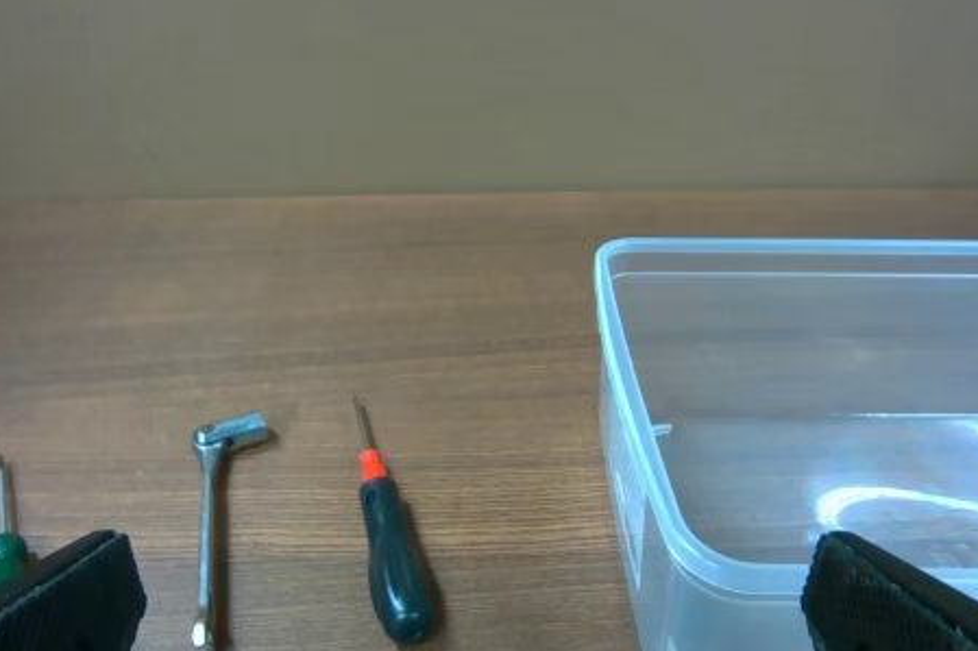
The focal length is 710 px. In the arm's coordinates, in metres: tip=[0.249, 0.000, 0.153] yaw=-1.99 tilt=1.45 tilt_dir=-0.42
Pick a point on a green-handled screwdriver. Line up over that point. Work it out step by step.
Green-handled screwdriver: pixel (5, 551)
Spot straight below the gripper: below the image
Gap right in the image ≈ -0.192 m
Gap up in the image ≈ 0.124 m
Image right, in the arm's axes = (cos(yaw), sin(yaw)) = (cos(-1.99), sin(-1.99)) = (-0.407, -0.913)
Image up, in the arm's axes = (-sin(yaw), cos(yaw)) = (0.913, -0.407)
Move = gap right * image right + gap up * image up = -0.192 * (-0.407, -0.913) + 0.124 * (0.913, -0.407) = (0.191, 0.125) m
New position = tip + move = (0.249, 0.000) + (0.191, 0.125) = (0.440, 0.125) m
Length of the move = sqrt(0.191^2 + 0.125^2) = 0.228 m
Already lined up (within 0.02 m)? 0.228 >= 0.02, so no
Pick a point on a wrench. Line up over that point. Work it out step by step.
Wrench: pixel (223, 436)
Spot straight below the gripper: below the image
Gap right in the image ≈ -0.126 m
Gap up in the image ≈ 0.198 m
Image right, in the arm's axes = (cos(yaw), sin(yaw)) = (cos(-1.99), sin(-1.99)) = (-0.407, -0.913)
Image up, in the arm's axes = (-sin(yaw), cos(yaw)) = (0.913, -0.407)
Move = gap right * image right + gap up * image up = -0.126 * (-0.407, -0.913) + 0.198 * (0.913, -0.407) = (0.232, 0.034) m
New position = tip + move = (0.249, 0.000) + (0.232, 0.034) = (0.481, 0.034) m
Length of the move = sqrt(0.232^2 + 0.034^2) = 0.234 m
Already lined up (within 0.02 m)? 0.234 >= 0.02, so no
